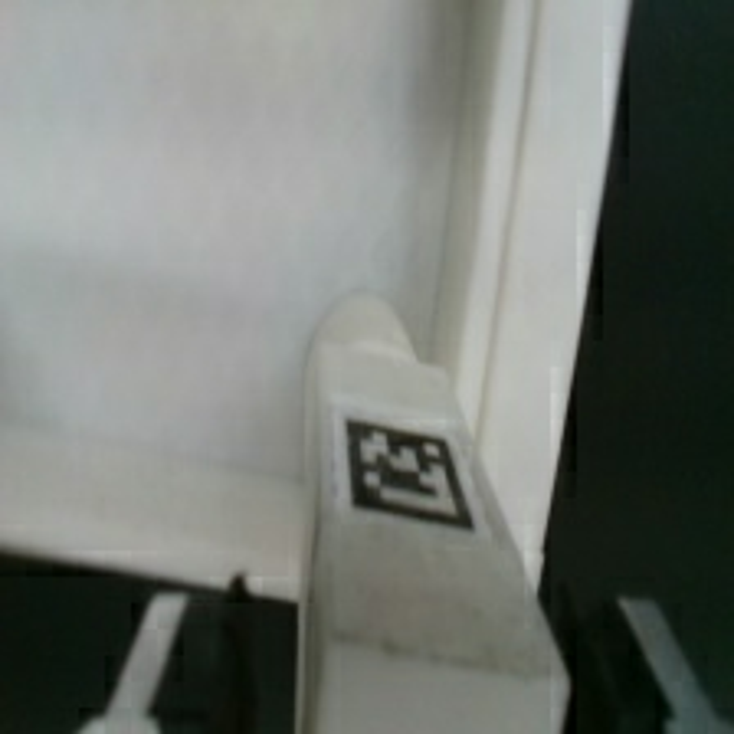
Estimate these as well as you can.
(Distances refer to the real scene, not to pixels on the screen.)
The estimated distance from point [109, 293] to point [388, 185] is 7.7 cm.
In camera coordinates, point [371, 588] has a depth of 7.0 cm.
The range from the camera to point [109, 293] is 14.0 cm.
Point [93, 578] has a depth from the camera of 15.4 cm.
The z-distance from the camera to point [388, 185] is 14.4 cm.
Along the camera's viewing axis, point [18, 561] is 15.1 cm out.
